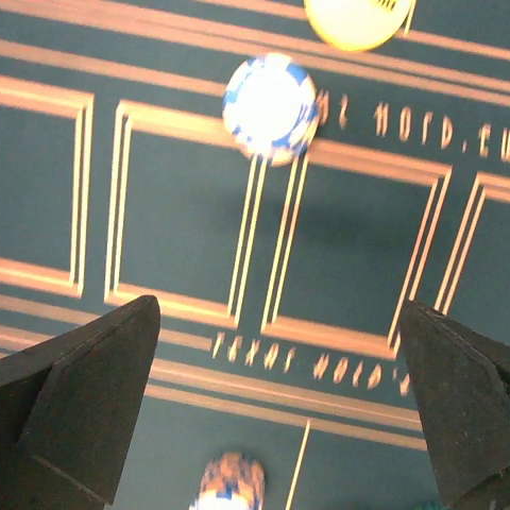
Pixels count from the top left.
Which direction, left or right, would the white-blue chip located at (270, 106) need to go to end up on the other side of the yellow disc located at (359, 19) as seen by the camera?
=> right
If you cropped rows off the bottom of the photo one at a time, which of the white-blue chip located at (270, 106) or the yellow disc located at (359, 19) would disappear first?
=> the white-blue chip
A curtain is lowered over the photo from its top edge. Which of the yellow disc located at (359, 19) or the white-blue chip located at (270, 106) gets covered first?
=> the yellow disc
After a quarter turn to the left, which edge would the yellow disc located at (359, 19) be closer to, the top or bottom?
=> top
